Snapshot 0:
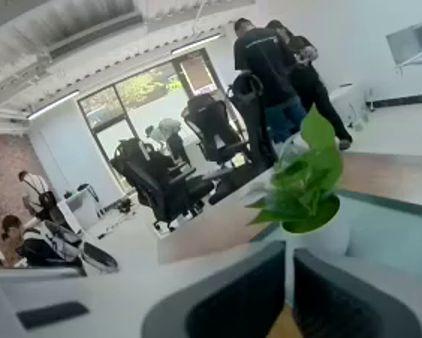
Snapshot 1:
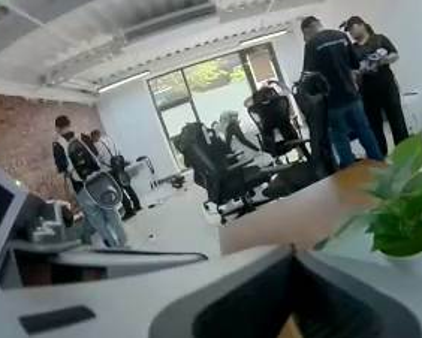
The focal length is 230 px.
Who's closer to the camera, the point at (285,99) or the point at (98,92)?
the point at (285,99)

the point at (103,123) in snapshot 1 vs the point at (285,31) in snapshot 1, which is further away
the point at (103,123) in snapshot 1

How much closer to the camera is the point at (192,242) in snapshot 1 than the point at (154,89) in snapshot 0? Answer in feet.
8.2 feet

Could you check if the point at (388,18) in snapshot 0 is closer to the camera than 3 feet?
no

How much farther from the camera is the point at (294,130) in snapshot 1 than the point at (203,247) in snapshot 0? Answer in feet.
6.4 feet

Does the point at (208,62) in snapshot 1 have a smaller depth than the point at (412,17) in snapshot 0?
no

